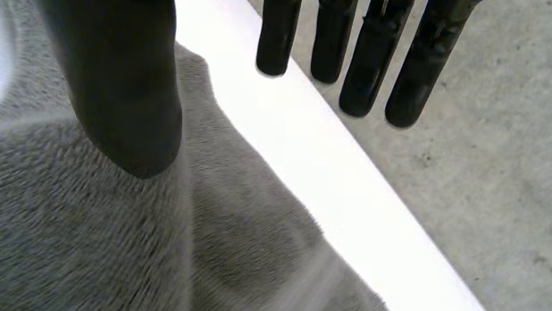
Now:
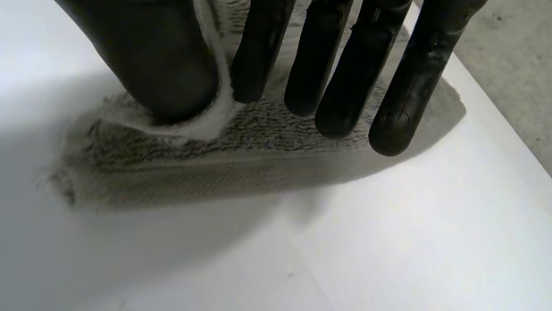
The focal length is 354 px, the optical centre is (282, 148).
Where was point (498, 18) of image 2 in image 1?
[428, 158]
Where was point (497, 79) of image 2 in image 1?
[433, 215]
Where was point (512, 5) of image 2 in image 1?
[438, 147]
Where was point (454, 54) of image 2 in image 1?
[390, 189]
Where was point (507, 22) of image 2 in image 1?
[436, 162]
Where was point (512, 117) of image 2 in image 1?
[449, 254]
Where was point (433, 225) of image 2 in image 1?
out of view
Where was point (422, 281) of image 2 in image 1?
out of view
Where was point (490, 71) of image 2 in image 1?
[425, 207]
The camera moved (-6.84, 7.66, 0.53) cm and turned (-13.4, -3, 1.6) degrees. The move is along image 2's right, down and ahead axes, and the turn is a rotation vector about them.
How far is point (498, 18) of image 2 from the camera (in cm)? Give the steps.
In image 1: (428, 158)
Lens distortion: small
Corrected for the turn = (428, 158) rotated by (13.4, 3, -1.6) degrees = (453, 69)
Shift in y = 69 - 18 = 51 px
Pixels from centre = 69 - 148 = -79 px
Depth = (focal length · move down - pixels from centre · move ahead) / shift = (354 · 7.66 - (-79) · 0.53) / 51 = (2711.64 - (-41.87)) / 51 = 2753.51 / 51 = 54.0 cm
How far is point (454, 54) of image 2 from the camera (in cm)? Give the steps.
In image 1: (390, 189)
Lens distortion: small
Corrected for the turn = (390, 189) rotated by (13.4, 3, -1.6) degrees = (411, 102)
Shift in y = 102 - 54 = 48 px
Pixels from centre = 102 - 148 = -46 px
Depth = (focal length · move down - pixels from centre · move ahead) / shift = (354 · 7.66 - (-46) · 0.53) / 48 = (2711.64 - (-24.38)) / 48 = 2736.02 / 48 = 57.0 cm
